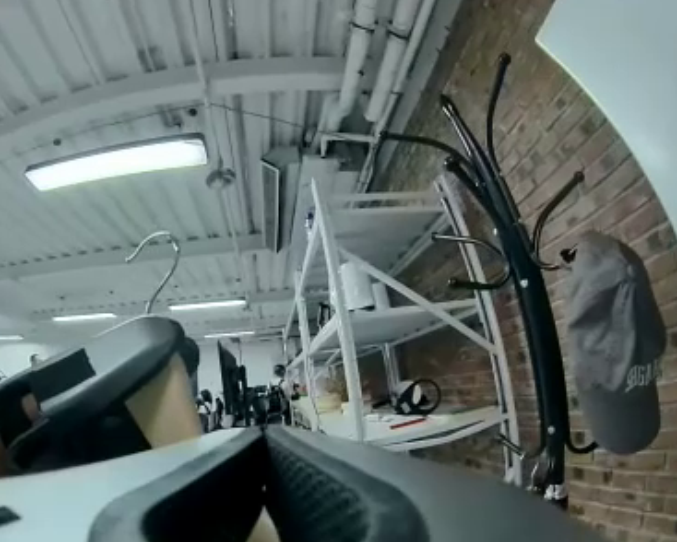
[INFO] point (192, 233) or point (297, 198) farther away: point (192, 233)
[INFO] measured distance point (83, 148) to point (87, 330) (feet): 11.3
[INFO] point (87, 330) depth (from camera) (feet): 10.6
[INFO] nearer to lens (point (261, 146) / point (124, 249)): point (261, 146)
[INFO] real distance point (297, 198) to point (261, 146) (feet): 1.6
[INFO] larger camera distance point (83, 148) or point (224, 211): point (224, 211)
